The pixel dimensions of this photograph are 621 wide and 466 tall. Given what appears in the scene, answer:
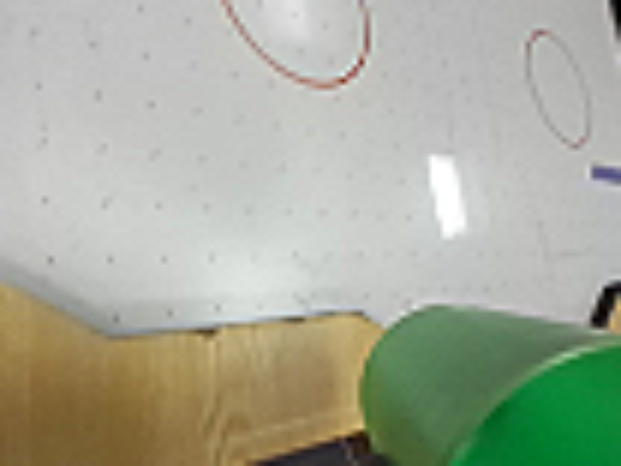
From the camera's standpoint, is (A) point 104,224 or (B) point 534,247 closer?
(A) point 104,224

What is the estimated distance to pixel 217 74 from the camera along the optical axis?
280mm

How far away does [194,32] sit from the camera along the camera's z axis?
0.276m

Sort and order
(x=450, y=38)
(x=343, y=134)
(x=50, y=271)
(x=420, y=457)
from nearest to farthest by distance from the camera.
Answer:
(x=420, y=457) → (x=50, y=271) → (x=343, y=134) → (x=450, y=38)

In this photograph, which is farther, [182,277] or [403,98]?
[403,98]

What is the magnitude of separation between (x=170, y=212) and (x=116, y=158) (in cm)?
3.3

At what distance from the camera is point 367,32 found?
1.179 ft

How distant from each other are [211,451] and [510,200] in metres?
0.315

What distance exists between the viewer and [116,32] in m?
0.250

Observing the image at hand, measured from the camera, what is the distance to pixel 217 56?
0.925 ft

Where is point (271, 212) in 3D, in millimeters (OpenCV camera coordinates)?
(-21, -11, 284)

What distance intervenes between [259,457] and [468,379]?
14.6cm

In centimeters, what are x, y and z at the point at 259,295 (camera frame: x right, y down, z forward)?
(-2.6, 3.2, 27.1)

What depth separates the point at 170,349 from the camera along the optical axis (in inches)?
8.82

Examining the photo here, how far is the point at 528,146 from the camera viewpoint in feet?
1.576

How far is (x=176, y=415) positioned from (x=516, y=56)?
0.437 m

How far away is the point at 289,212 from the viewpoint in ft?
0.957
